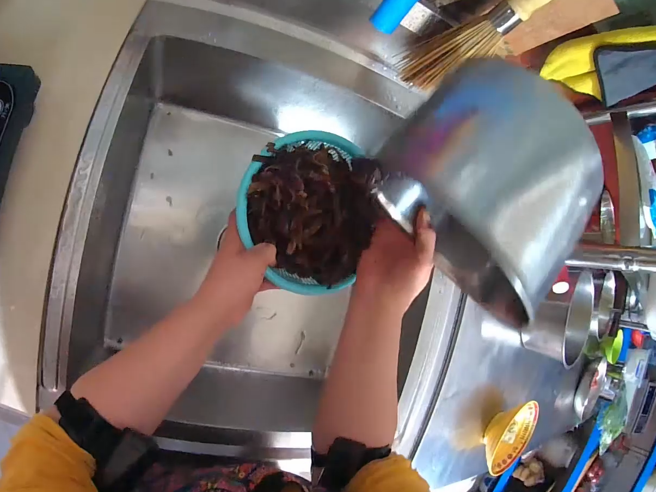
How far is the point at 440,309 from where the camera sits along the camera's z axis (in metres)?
0.532

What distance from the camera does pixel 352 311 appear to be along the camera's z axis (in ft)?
1.154

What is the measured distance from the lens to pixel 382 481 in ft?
0.878

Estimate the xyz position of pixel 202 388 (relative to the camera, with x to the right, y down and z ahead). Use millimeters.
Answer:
(-228, 274, 565)

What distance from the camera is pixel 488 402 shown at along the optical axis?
24.64 inches

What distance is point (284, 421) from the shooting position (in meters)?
0.666

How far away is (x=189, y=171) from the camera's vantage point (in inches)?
23.02

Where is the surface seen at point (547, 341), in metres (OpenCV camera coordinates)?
(0.487, 0.191, 0.589)

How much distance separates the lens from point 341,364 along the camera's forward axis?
1.122 ft

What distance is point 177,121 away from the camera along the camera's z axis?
0.566 m

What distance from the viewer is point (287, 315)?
0.885 meters

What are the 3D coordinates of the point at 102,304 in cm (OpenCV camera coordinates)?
(-38.3, 10.2, 47.7)
